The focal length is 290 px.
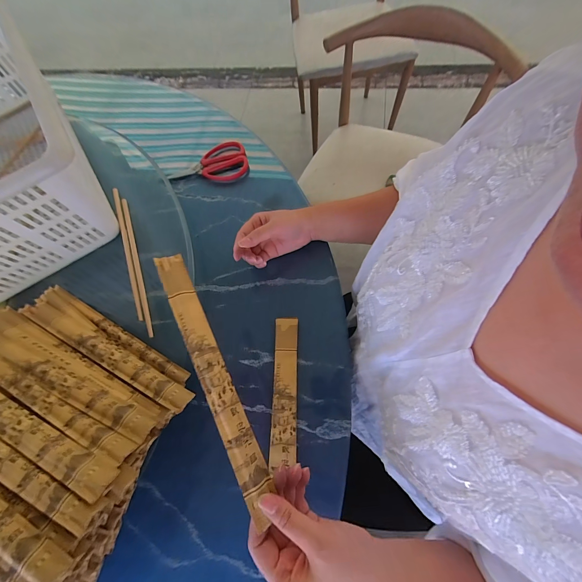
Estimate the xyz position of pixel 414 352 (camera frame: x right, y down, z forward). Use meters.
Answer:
(0.118, 0.059, 0.276)

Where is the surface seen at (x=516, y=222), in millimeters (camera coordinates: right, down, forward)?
(153, -47, 197)

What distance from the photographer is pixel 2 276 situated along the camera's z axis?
0.420 meters

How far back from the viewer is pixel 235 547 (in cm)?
34.9

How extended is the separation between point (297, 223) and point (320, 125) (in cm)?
156.2

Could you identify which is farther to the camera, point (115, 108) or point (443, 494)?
point (115, 108)

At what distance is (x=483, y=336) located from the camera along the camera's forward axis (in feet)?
0.699

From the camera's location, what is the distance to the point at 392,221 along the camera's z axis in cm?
33.2

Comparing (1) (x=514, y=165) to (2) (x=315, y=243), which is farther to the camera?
(2) (x=315, y=243)

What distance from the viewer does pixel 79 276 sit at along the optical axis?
19.66 inches

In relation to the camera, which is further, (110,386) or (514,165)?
(110,386)

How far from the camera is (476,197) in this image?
23.1 cm

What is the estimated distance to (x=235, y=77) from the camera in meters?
1.927

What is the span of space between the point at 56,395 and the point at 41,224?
0.229m

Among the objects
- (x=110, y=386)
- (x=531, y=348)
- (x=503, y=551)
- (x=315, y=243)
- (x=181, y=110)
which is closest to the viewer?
(x=531, y=348)

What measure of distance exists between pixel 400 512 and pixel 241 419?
0.476 m

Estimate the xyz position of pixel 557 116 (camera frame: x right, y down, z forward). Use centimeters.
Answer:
(17.5, -11.4, 19.0)

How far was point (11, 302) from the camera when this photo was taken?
0.466 m

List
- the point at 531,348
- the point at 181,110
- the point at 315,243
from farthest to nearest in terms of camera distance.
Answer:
the point at 181,110, the point at 315,243, the point at 531,348

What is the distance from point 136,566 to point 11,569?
0.162 meters

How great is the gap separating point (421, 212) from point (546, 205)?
0.117 metres

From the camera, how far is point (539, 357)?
0.581 feet

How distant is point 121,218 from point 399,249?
45.6 centimetres
